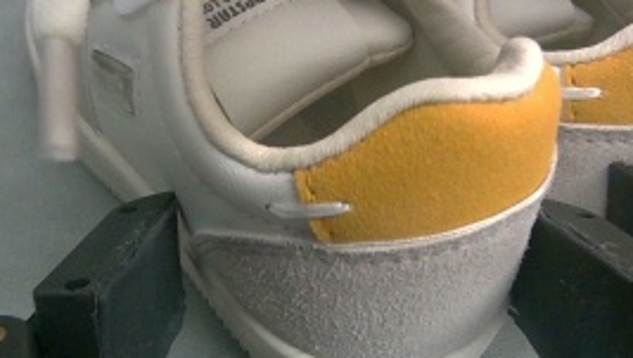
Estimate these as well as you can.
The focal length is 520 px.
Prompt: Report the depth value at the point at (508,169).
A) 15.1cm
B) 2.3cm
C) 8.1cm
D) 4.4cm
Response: C

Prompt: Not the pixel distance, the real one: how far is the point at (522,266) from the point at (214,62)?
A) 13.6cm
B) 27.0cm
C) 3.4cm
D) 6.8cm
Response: D

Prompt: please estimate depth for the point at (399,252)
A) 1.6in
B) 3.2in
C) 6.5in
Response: B

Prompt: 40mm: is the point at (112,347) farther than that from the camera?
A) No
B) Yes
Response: B

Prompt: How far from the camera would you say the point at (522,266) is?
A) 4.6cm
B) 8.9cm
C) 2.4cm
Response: B

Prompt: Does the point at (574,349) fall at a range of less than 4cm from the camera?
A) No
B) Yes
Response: A

